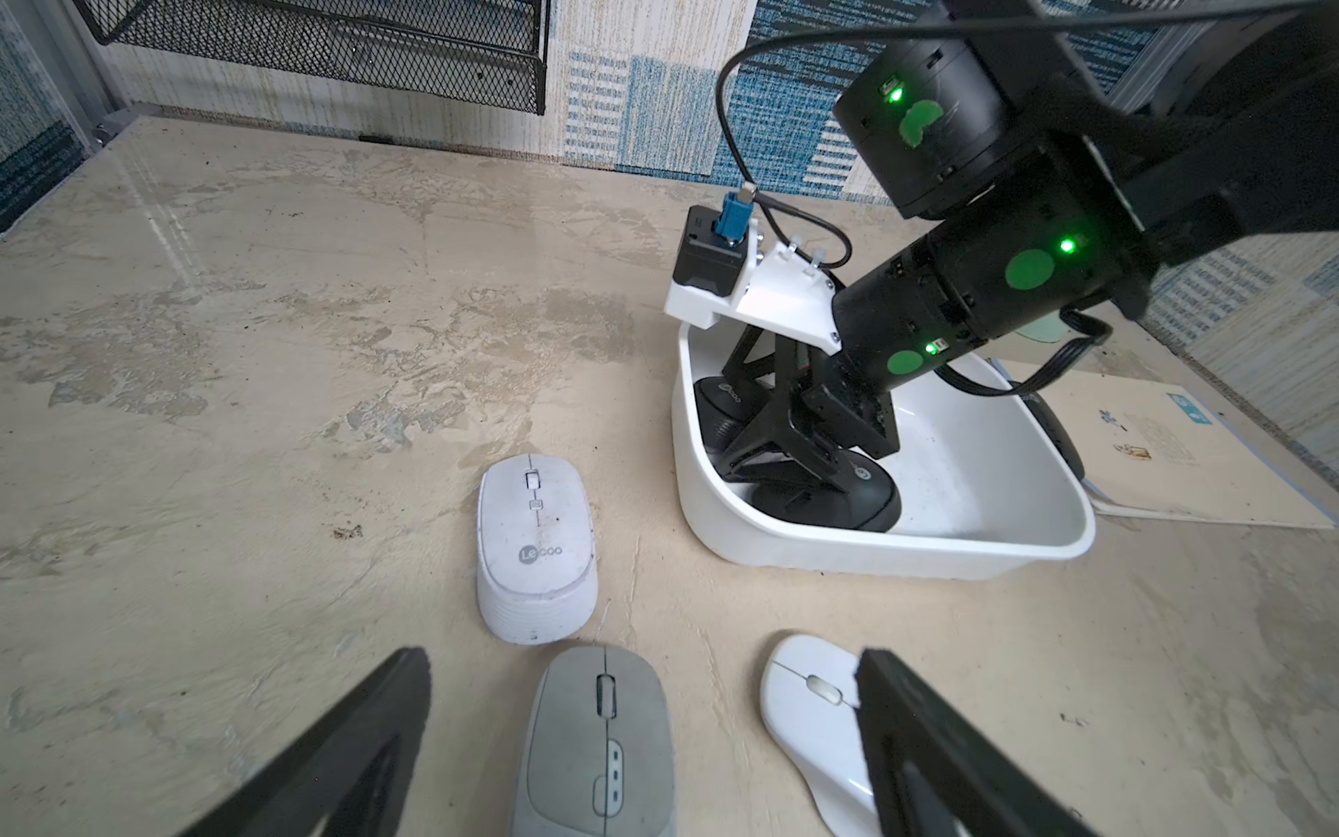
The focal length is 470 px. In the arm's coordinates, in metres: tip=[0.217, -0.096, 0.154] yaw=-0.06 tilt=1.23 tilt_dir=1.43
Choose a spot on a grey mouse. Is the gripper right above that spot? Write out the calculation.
Grey mouse: at (599, 741)
Where the gripper would land: (588, 763)
Error right in the picture: about 0.005 m
Error up in the picture: about 0.007 m
Picture right, in the arm's axes = (cos(yaw), sin(yaw)) = (cos(-0.06), sin(-0.06)) = (0.998, -0.060)
Picture up, in the arm's axes = (-sin(yaw), cos(yaw)) = (0.060, 0.998)
Move = error right * picture right + error up * picture up = 0.005 * (0.998, -0.060) + 0.007 * (0.060, 0.998) = (0.005, 0.007) m
New position = tip + move = (0.217, -0.096) + (0.005, 0.007) = (0.222, -0.089) m
Distance to move = sqrt(0.005^2 + 0.007^2) = 0.009 m
Lined up (within 0.02 m)? 0.009 < 0.02, so yes
